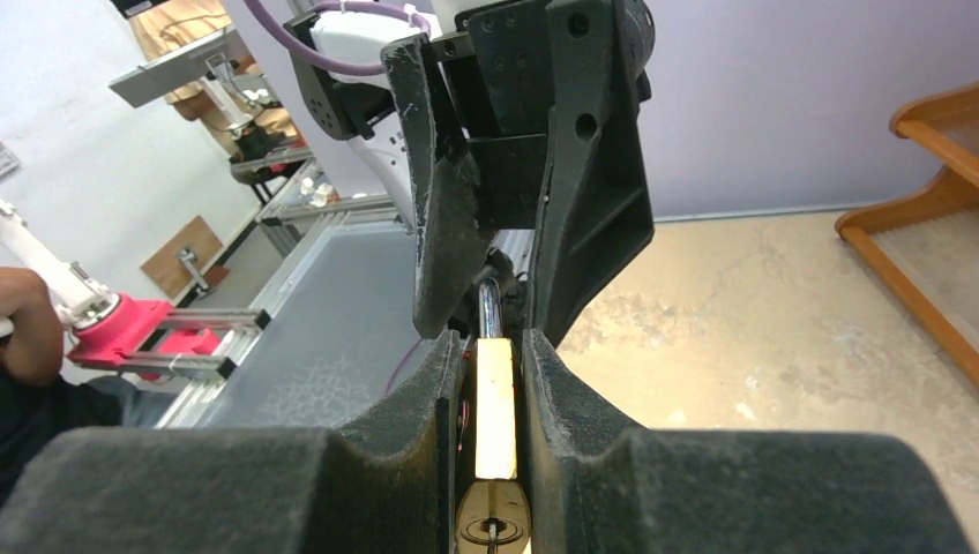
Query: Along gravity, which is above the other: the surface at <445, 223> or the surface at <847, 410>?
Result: The surface at <445, 223>.
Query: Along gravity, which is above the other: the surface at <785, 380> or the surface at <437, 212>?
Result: The surface at <437, 212>.
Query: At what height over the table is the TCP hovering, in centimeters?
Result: Approx. 40.6 cm.
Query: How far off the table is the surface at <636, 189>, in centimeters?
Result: Approx. 39.4 cm.
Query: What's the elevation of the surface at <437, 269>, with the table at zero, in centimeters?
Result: Approx. 39.0 cm.
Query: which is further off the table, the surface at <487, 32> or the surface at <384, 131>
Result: The surface at <487, 32>.
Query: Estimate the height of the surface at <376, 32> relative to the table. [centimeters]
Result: Approx. 43.0 cm.
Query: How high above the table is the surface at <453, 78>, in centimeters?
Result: Approx. 44.0 cm.
